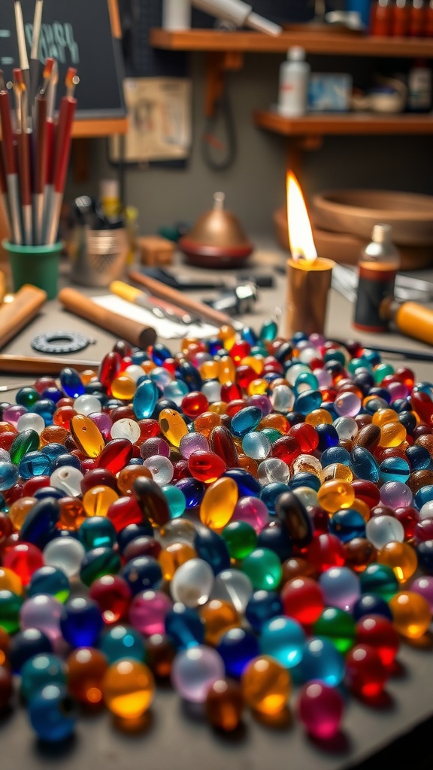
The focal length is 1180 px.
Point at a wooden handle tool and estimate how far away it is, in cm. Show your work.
Location: (107, 319)
Opposite edges: (59, 293), (154, 343)
Apparent size = √((154 - 59)² + (343 - 293)²) = 107 px
Physical size ≈ 7.9 cm
Distance from the camera = focal length × physical size / apparent size = 1180 × 7.9 / 107 = 87.1 cm
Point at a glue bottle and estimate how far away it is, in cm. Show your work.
Location: (375, 280)
Opposite edges: (367, 331), (384, 224)
Apparent size = √((384 - 367)² + (331 - 224)²) = 108 px
Physical size ≈ 8.2 cm
Distance from the camera = focal length × physical size / apparent size = 1180 × 8.2 / 108 = 89.6 cm
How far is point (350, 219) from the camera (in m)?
1.03
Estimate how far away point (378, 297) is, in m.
0.90
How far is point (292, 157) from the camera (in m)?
1.23
